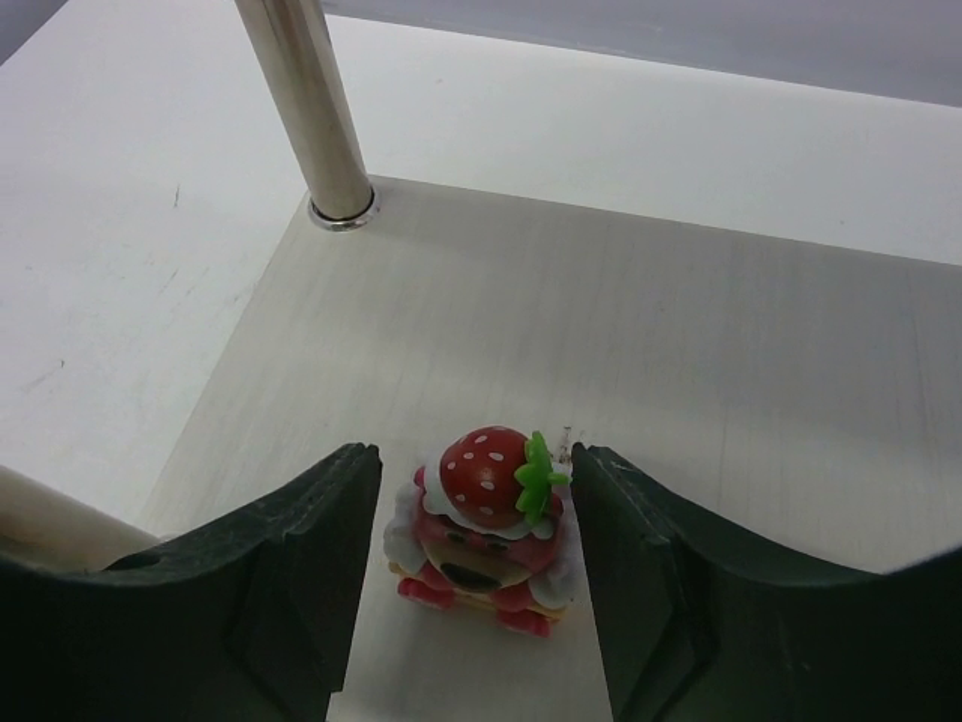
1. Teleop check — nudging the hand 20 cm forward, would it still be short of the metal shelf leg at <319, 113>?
no
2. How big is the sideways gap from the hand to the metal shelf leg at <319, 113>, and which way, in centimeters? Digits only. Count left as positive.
5.2
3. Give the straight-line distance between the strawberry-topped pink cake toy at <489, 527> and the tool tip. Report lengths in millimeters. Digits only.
33
